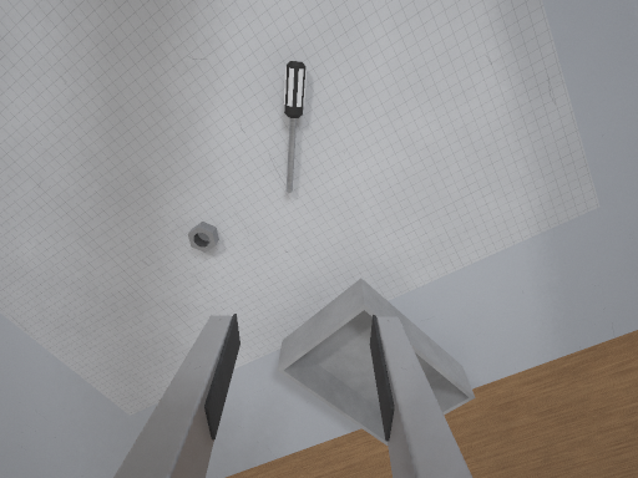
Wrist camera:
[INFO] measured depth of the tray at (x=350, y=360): 45.1 cm
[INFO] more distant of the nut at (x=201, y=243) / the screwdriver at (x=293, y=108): the nut
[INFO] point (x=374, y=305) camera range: 37.2 cm
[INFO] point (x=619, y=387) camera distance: 130.0 cm
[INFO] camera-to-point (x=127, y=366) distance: 47.4 cm
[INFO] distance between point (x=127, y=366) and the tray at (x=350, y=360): 29.3 cm
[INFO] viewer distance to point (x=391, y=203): 35.4 cm
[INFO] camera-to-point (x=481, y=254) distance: 37.8 cm
